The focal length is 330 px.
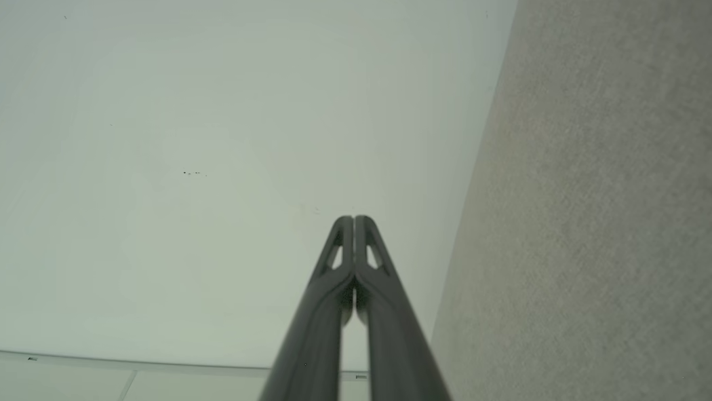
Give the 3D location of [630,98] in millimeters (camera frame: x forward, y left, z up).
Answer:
(168, -141, 53)

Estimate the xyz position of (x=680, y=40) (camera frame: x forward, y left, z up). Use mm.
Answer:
(140, -142, 70)

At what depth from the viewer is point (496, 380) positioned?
12.29 inches

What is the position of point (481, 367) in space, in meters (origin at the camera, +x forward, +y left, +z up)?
(0.350, -0.135, -0.179)

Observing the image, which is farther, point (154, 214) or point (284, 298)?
point (284, 298)

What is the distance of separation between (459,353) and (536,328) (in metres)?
0.21

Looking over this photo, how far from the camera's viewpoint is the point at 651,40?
156mm

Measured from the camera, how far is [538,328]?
0.24 meters

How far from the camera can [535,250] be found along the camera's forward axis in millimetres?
253

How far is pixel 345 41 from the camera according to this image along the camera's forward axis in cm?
52.2

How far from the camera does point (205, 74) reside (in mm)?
558

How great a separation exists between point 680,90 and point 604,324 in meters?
0.12

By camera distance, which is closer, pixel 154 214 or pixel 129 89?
pixel 129 89

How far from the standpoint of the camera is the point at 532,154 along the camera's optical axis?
26.2cm

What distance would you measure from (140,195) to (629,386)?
2.691 feet

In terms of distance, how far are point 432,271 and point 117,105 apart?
0.75 metres

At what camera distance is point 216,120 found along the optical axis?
60.4 cm

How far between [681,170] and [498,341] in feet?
0.74

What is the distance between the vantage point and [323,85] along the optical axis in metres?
0.56

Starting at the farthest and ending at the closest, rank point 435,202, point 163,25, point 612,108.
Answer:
point 435,202, point 163,25, point 612,108

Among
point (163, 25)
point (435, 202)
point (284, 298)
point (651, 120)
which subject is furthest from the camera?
point (284, 298)

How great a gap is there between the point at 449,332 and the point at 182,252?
651mm
